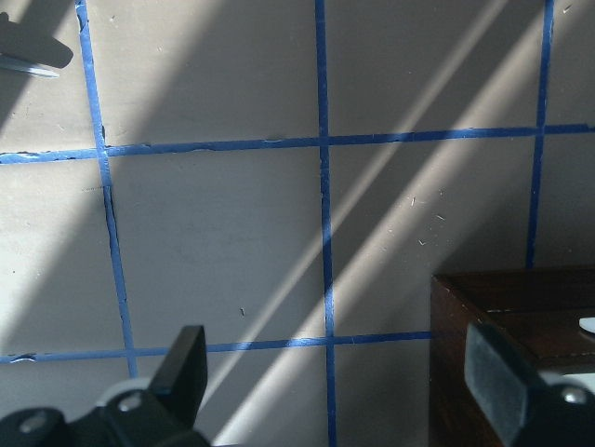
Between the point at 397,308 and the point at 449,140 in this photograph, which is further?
the point at 397,308

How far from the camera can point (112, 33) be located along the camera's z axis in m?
0.44

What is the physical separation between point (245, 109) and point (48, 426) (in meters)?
0.40

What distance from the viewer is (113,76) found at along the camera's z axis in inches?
17.53

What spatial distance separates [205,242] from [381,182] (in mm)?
207

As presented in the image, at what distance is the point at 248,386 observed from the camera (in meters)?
0.53

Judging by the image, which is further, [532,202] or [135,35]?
[532,202]

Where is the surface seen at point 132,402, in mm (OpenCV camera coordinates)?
(-38, 40, 96)

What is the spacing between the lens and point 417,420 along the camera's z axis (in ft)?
1.80

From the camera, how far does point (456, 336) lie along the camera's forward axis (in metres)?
0.44

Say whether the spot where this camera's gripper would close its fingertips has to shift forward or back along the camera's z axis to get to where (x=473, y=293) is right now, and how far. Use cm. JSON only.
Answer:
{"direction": "forward", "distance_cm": 28.2}

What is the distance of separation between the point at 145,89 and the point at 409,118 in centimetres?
27.9

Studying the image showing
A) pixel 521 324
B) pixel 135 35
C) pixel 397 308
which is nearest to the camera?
pixel 521 324

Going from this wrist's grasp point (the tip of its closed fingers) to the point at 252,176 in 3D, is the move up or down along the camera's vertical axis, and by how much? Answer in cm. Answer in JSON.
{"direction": "up", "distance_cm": 8.8}

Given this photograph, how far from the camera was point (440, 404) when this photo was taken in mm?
502

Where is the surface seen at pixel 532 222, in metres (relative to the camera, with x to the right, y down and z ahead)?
(0.260, 0.000, 0.496)

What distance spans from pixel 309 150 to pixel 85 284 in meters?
0.29

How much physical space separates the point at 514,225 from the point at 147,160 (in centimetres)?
41.6

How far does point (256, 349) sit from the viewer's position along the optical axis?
0.52 meters

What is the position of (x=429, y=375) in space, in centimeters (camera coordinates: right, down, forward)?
(15.3, 18.9, 53.5)

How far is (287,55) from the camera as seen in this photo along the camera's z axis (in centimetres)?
44.7

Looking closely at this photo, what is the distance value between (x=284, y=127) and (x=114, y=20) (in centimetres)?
19.9

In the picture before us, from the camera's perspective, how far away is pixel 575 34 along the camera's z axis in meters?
0.45

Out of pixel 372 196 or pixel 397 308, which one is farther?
pixel 397 308

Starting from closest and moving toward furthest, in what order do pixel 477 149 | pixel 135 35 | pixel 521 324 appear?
pixel 521 324, pixel 135 35, pixel 477 149

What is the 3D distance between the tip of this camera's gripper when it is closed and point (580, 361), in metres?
0.24

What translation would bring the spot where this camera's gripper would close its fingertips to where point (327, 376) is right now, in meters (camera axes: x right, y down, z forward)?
(0.016, 0.150, 0.371)
